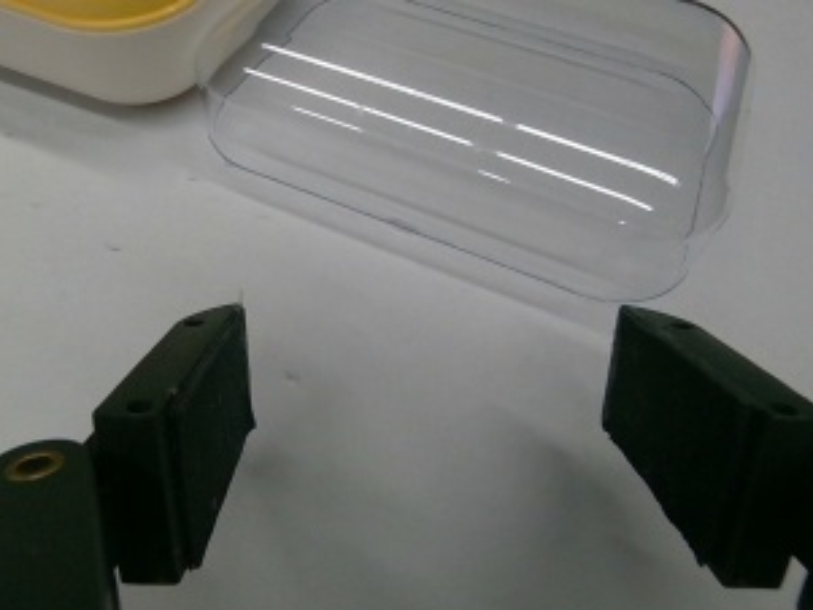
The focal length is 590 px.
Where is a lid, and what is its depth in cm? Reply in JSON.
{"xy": [522, 130], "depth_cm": 16.2}
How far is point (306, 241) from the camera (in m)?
0.139
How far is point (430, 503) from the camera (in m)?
0.107
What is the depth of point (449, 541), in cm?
10.3
